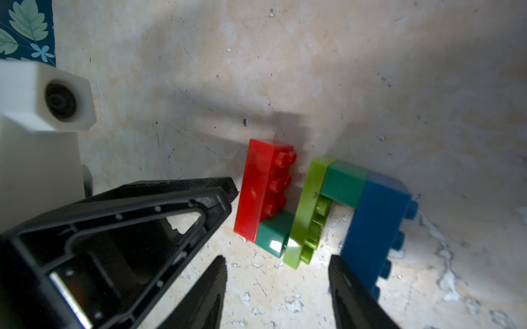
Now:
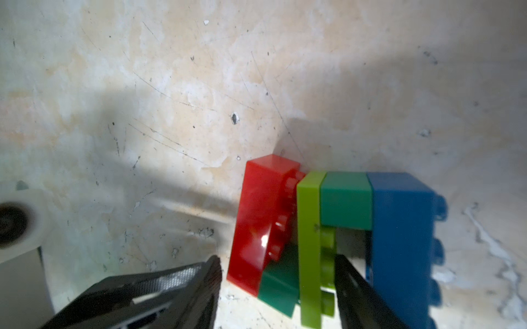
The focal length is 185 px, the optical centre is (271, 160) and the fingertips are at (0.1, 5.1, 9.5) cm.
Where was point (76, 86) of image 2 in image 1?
[132, 93]
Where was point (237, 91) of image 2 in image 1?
[248, 102]
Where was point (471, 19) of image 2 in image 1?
[414, 55]
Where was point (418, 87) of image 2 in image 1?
[377, 104]
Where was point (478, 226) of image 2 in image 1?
[421, 213]
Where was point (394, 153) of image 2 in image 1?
[359, 153]
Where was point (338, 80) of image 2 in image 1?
[320, 96]
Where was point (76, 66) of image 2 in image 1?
[134, 78]
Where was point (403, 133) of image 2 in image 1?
[366, 138]
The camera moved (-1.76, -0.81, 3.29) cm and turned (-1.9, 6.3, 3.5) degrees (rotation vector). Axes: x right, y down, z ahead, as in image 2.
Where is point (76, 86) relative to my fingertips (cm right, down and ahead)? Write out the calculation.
In image 1: (132, 93)
Lens distortion: small
Corrected for the turn = (132, 93) rotated by (1.9, -6.3, -3.5) degrees = (90, 89)
Disparity in x = 90 − 76 = 14 px
Pixels from centre = 90 − 271 = -181 px
Depth = (focal length × move right − pixels from centre × move ahead) ÷ disparity = (185 × (-1.76) − (-181) × 3.29) ÷ 14 = (-325.6 − (-595.49)) ÷ 14 = 269.89 ÷ 14 = 19.3 cm
Right of the camera ≈ -20.4 cm
Down from the camera ≈ -7.2 cm
From the fingertips = (right, down, depth) − fingertips = (-20.4, -7.2, 19.3) − (0.1, 5.1, 9.5) = (-20.5, -12.3, 9.8) cm
Between the fingers? no
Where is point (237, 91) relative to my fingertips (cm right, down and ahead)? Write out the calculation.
In image 1: (248, 102)
Lens distortion: small
Corrected for the turn = (248, 102) rotated by (1.9, -6.3, -3.5) degrees = (223, 96)
Disparity in x = 223 − 237 = -14 px
Pixels from centre = 223 − 271 = -48 px
Depth = (focal length × move right − pixels from centre × move ahead) ÷ disparity = (185 × (-1.76) − (-48) × 3.29) ÷ (-14) = (-325.6 − (-157.92)) ÷ (-14) = -167.68 ÷ (-14) = 12.0 cm
Right of the camera ≈ -2.2 cm
Down from the camera ≈ -4.2 cm
From the fingertips = (right, down, depth) − fingertips = (-2.2, -4.2, 12.0) − (0.1, 5.1, 9.5) = (-2.3, -9.3, 2.5) cm
Between the fingers? no
